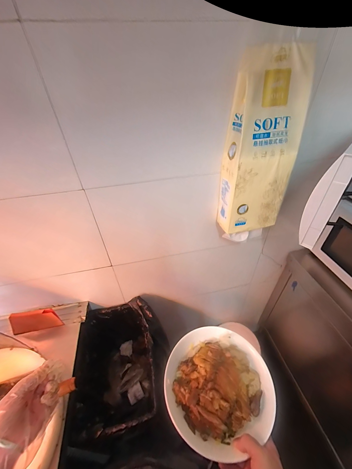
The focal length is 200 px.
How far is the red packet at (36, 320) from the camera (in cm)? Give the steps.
Edge pixels: (10, 325), (58, 315)
Real size ≈ 16.8 cm
Size in the image = √((58 - 10)² + (325 - 315)²) = 49 px
Distance from the camera = focal length · real size / size in the image = 200 · 16.8 / 49 = 68.6 cm
